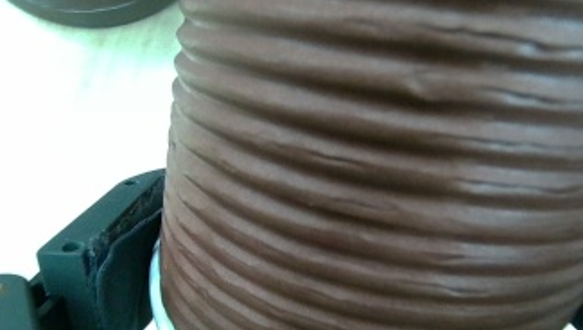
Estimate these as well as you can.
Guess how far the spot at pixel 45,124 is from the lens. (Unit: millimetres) around 158 mm
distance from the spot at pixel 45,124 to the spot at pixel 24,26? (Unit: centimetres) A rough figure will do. around 4 cm
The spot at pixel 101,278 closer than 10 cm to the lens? yes
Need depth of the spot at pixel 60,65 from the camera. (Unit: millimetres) around 163 mm
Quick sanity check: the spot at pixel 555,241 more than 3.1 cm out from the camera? yes
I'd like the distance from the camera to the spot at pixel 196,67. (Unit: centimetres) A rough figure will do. around 6 cm
